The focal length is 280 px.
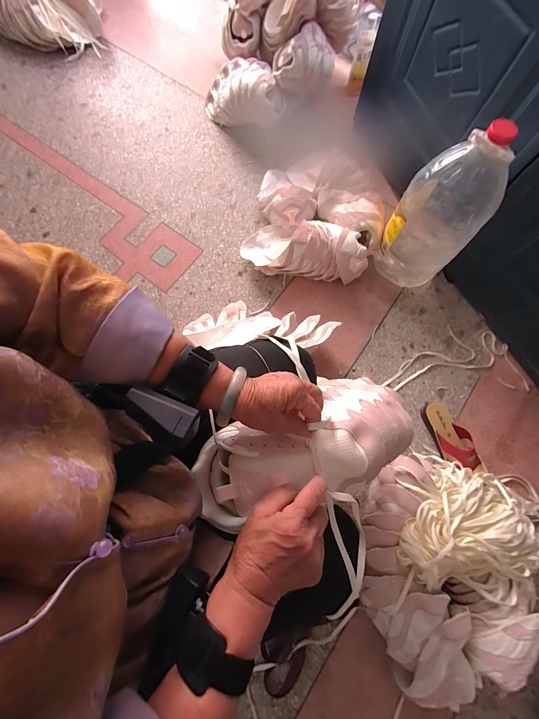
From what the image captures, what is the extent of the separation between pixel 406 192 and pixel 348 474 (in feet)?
2.428

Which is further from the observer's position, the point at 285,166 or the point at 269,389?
the point at 285,166

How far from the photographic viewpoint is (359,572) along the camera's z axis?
0.328 meters

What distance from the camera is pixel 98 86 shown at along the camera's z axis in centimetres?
110.0

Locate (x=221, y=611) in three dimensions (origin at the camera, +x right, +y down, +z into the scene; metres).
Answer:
(-0.041, 0.214, 0.238)

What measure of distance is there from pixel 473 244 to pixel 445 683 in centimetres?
101.0

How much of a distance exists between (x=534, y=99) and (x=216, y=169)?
0.859 m

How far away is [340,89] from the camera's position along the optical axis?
1162 mm

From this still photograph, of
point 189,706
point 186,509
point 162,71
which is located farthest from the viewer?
point 162,71

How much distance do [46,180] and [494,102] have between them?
4.377 feet

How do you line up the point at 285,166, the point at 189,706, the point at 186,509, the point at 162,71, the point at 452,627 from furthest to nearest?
the point at 162,71, the point at 285,166, the point at 452,627, the point at 186,509, the point at 189,706

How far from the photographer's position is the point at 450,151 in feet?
1.973

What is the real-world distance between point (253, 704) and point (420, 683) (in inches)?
15.34

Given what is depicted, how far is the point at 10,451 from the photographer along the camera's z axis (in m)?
0.173

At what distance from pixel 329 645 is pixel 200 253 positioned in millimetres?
1126

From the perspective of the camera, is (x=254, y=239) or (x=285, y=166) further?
(x=285, y=166)

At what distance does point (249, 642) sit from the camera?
227 millimetres

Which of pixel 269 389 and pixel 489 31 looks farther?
pixel 489 31

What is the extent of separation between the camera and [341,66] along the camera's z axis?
1187 millimetres

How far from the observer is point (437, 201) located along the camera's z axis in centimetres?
64.7

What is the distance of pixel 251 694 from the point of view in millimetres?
652

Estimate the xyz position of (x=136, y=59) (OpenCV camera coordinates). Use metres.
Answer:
(-0.539, -1.215, 1.131)

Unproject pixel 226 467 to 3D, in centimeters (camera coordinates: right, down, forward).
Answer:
(-5.3, 13.3, 34.2)
